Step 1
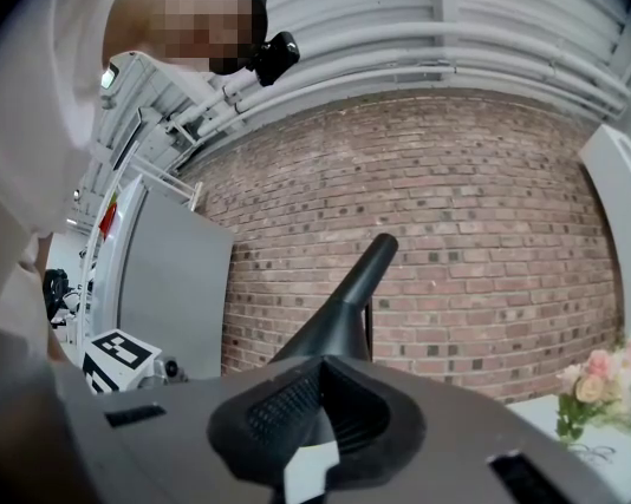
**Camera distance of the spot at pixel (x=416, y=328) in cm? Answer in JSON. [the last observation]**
{"estimate_cm": 55.7}

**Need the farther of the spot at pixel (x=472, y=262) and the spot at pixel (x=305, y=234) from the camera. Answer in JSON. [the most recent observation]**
{"estimate": "spot at pixel (x=305, y=234)"}

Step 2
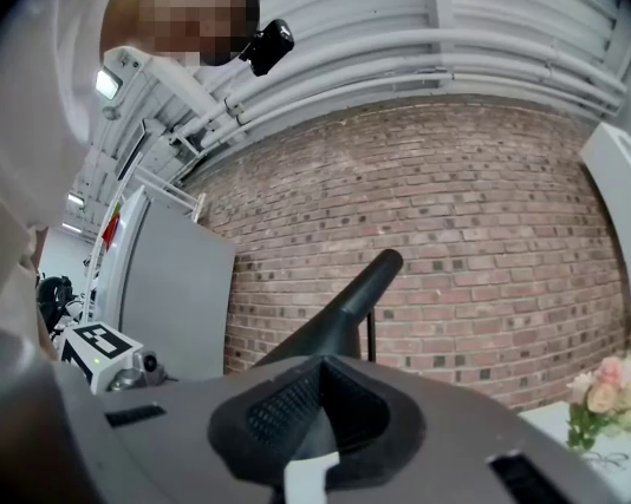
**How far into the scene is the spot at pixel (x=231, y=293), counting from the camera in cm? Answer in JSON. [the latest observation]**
{"estimate_cm": 96.0}

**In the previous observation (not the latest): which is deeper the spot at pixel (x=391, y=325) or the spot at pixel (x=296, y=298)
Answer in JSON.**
{"estimate": "spot at pixel (x=296, y=298)"}

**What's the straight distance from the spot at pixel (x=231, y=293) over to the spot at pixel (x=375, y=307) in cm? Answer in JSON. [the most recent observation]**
{"estimate_cm": 78.0}

